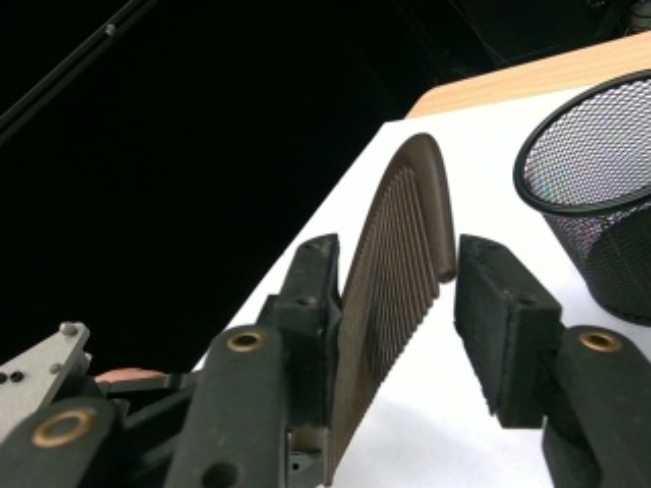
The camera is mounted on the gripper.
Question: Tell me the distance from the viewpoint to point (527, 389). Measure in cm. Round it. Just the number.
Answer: 7

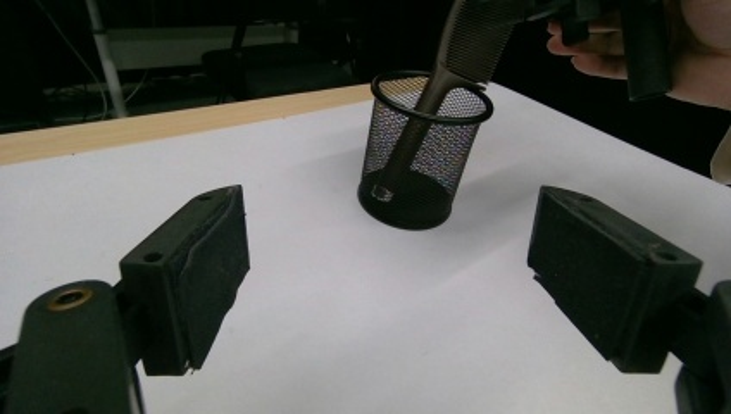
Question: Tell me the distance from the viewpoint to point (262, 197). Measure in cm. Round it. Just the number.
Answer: 30

